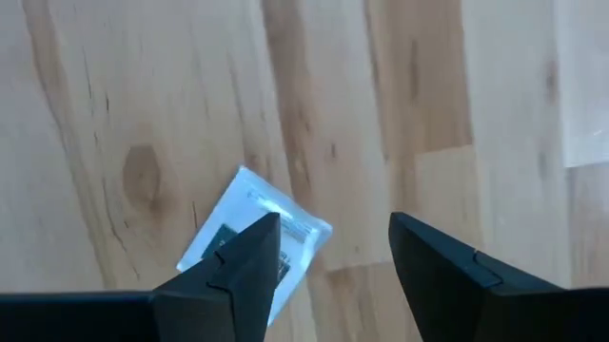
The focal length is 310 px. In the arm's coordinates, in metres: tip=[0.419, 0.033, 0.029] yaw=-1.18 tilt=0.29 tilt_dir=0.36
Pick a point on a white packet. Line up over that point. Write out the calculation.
White packet: pixel (252, 199)
Where the gripper would land: (333, 208)
Gap right in the image ≈ -0.036 m
Gap up in the image ≈ 0.005 m
Image right, in the arm's axes = (cos(yaw), sin(yaw)) = (cos(-1.18), sin(-1.18)) = (0.381, -0.925)
Image up, in the arm's axes = (-sin(yaw), cos(yaw)) = (0.925, 0.381)
Move = gap right · image right + gap up · image up = -0.036 · (0.381, -0.925) + 0.005 · (0.925, 0.381) = (-0.009, 0.035) m
Goal = tip + move = (0.419, 0.033) + (-0.009, 0.035) = (0.410, 0.068) m
Distance to move = √((-0.009)² + 0.035²) = 0.036 m
Lined up before the move (within 0.02 m)? 0.036 ≥ 0.02, so no
